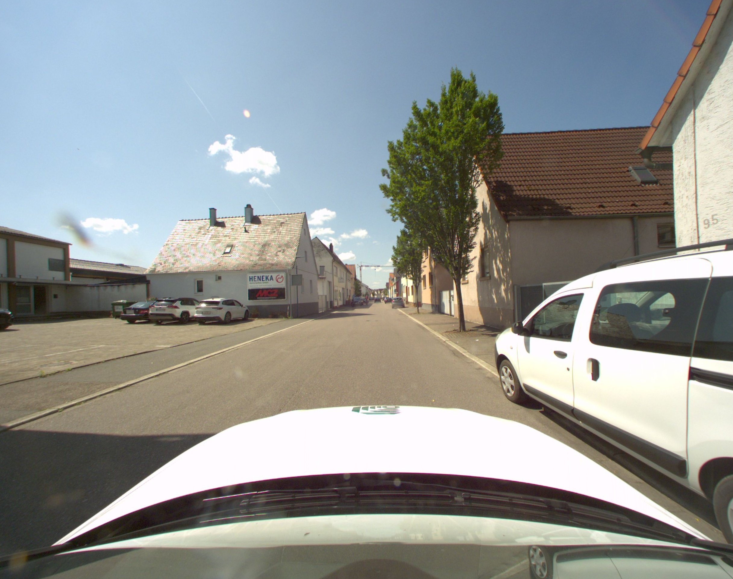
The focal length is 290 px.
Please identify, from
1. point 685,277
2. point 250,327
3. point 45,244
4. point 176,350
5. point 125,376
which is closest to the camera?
point 685,277

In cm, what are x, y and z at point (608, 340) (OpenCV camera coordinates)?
(210, 44, 248)

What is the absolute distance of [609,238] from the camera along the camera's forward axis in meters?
10.6

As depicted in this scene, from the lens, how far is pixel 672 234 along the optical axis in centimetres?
477

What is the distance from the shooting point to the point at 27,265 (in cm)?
2207

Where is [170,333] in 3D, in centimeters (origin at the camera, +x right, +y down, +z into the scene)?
(-913, 207, 1380)

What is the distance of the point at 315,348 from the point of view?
8815 millimetres

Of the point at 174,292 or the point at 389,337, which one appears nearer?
the point at 389,337

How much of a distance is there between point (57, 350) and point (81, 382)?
5.63 m

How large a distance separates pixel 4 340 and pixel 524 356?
17.9 metres

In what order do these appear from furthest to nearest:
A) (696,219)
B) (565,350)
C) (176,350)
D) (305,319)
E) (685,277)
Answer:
(305,319), (176,350), (696,219), (565,350), (685,277)

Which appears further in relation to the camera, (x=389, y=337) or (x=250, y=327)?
(x=250, y=327)

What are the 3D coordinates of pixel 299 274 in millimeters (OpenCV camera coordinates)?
(-5655, -1228, 24887)

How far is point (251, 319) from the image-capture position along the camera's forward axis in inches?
876

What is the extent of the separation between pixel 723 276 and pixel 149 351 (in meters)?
11.6

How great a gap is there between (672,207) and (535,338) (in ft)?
12.7

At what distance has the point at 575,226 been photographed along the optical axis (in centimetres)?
1060

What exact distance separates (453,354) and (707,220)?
5053 millimetres

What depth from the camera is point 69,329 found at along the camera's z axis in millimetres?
15806

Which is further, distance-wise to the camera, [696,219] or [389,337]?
[389,337]

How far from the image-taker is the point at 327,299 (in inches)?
1415

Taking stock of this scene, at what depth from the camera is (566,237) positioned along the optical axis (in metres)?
10.6

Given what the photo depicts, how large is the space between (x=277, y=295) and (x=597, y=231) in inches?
782
